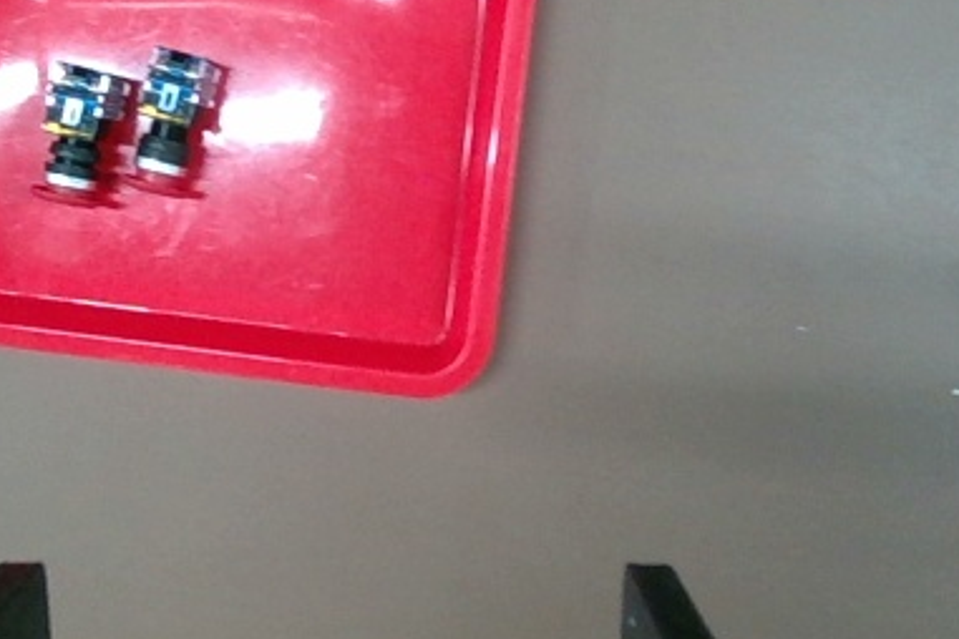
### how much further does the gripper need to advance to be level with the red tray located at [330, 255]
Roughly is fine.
That'd be 16 in.

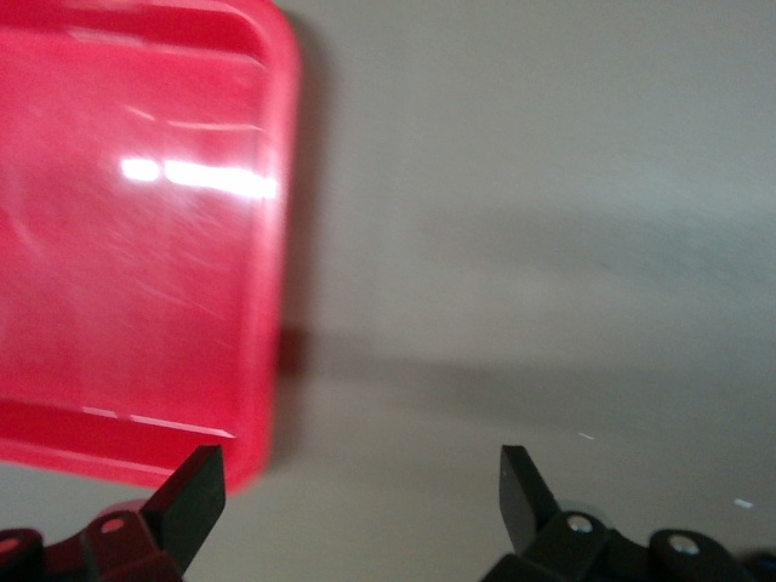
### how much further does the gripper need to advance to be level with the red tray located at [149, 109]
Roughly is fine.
That'd be 4 in.

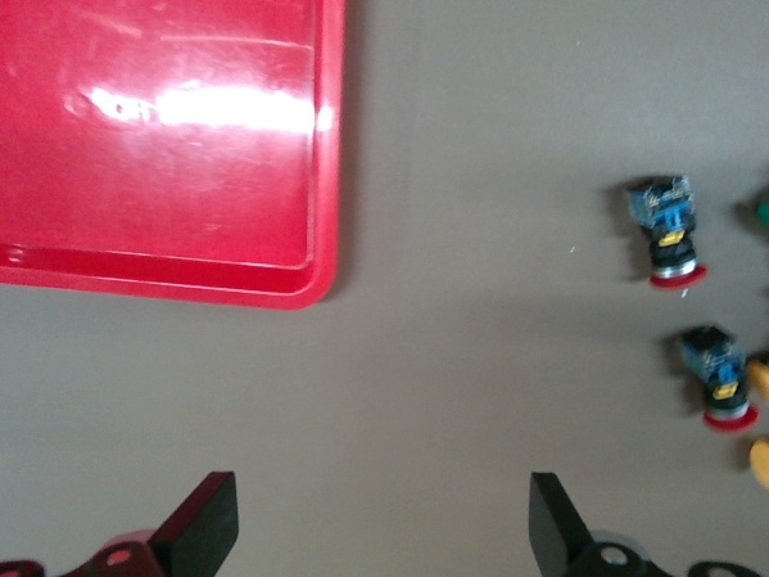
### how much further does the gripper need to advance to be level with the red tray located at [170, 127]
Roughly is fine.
That'd be 8 in.

